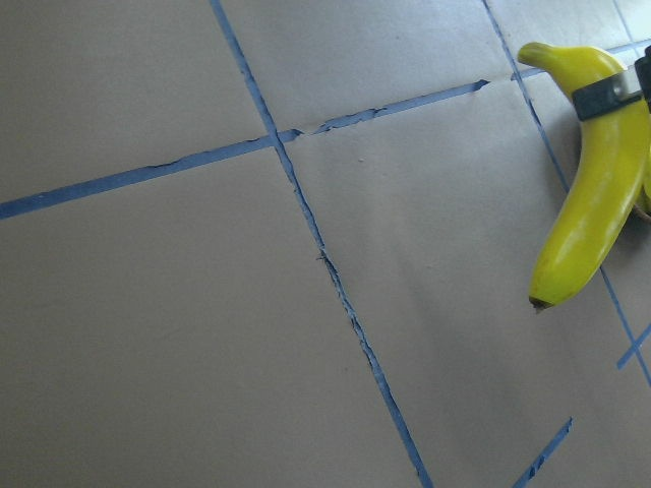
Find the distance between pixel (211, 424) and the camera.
I'd estimate 327 mm.
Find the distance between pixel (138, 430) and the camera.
I'd estimate 304 mm.
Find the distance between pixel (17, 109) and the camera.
I'd estimate 311 mm.
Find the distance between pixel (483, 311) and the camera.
I'd estimate 493 mm.
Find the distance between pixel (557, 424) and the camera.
I'd estimate 511 mm.
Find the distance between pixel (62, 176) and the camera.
I'd estimate 316 mm.
